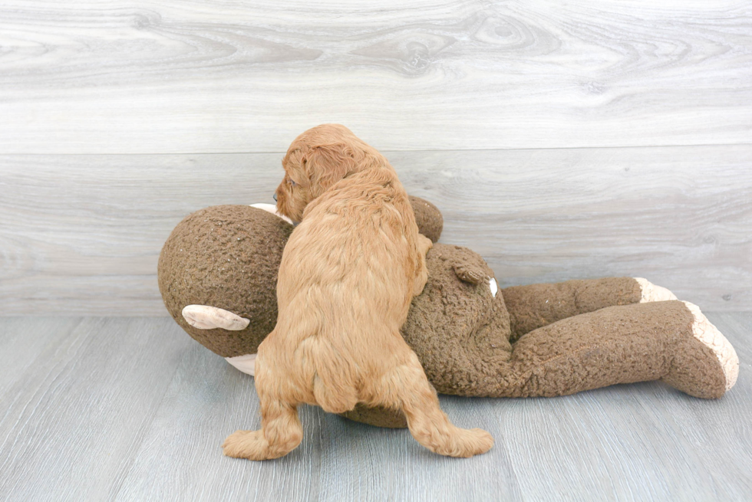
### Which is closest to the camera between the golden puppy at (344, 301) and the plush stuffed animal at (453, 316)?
The golden puppy.

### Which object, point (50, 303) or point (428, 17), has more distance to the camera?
Point (50, 303).

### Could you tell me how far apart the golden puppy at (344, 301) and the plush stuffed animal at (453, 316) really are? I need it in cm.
17.2 centimetres.

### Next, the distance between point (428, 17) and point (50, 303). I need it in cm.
68.6 centimetres.

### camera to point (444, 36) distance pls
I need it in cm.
91.4 centimetres.

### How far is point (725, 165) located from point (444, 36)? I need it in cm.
41.4 centimetres.

